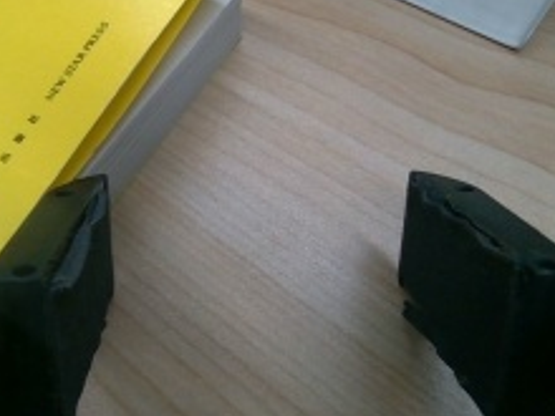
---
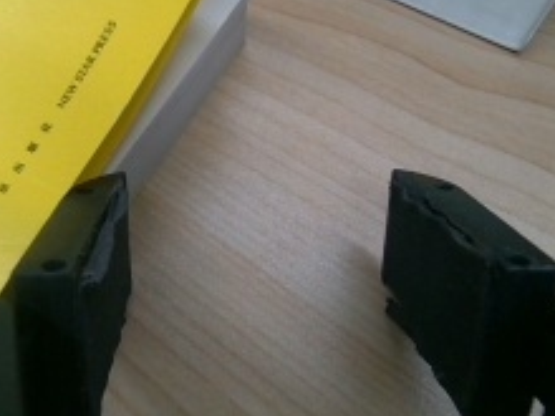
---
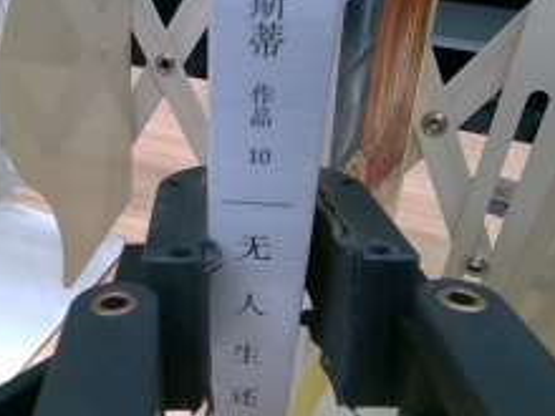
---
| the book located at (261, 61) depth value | 6.8 cm |
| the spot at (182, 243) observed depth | 7.8 cm |
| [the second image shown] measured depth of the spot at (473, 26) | 14.9 cm |
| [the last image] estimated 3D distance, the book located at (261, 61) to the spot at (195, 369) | 4.3 cm |
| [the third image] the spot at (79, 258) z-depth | 23.7 cm |
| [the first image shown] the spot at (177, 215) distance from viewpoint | 11.4 cm |
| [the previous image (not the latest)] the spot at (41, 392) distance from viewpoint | 6.3 cm |
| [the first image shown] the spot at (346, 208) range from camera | 11.9 cm |
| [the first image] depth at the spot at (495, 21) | 14.8 cm |
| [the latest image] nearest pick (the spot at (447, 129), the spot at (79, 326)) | the spot at (79, 326) |
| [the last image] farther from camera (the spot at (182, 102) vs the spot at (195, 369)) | the spot at (182, 102) |
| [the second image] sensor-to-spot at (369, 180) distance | 12.4 cm |
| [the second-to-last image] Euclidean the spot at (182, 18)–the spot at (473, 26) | 8.5 cm |
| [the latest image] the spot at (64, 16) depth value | 18.6 cm |
